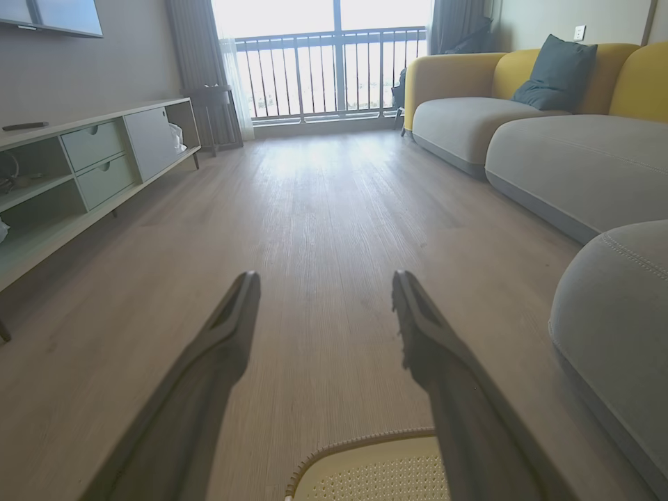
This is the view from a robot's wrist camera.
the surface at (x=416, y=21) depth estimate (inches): 122.1
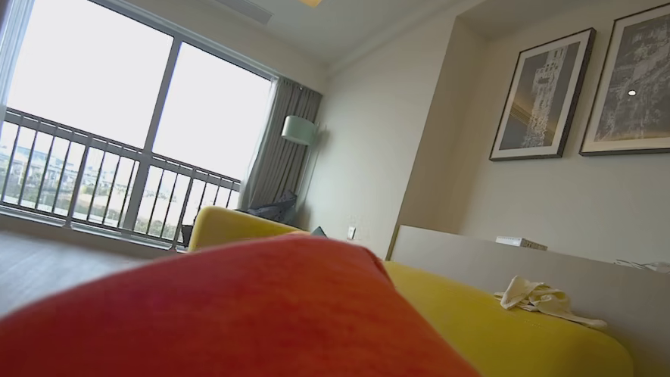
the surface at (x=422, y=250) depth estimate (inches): 65.9
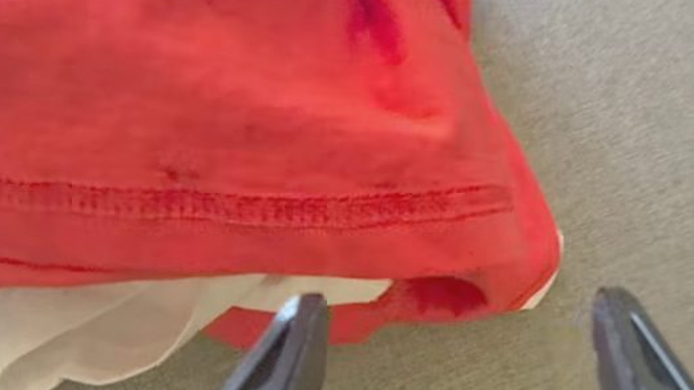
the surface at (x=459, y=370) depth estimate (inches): 9.2
